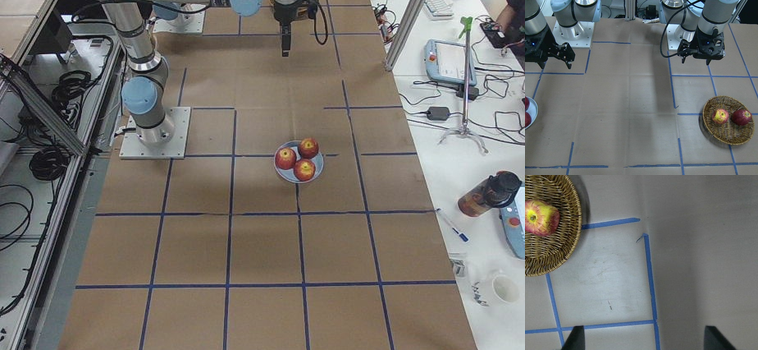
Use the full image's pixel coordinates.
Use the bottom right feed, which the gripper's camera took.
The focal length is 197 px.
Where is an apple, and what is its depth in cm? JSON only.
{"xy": [539, 217], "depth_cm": 35.9}
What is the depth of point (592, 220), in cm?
42.3
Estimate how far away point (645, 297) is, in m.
0.46
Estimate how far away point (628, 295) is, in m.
0.46
